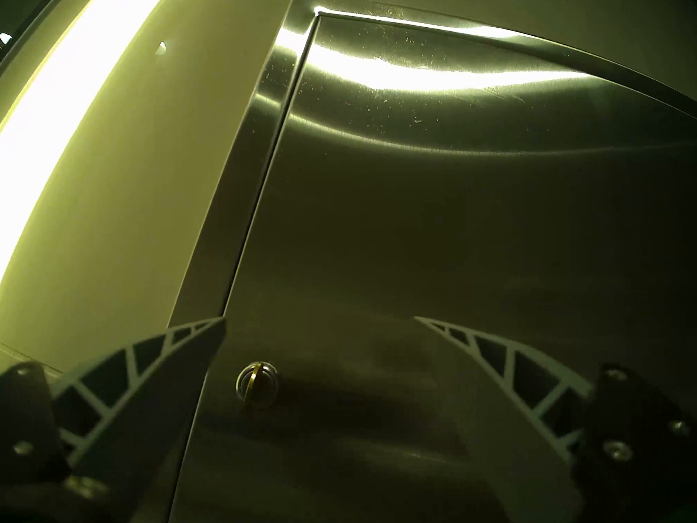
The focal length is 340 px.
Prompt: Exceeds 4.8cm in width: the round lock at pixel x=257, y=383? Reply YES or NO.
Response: NO.

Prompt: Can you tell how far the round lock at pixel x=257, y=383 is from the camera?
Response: 15.1cm.

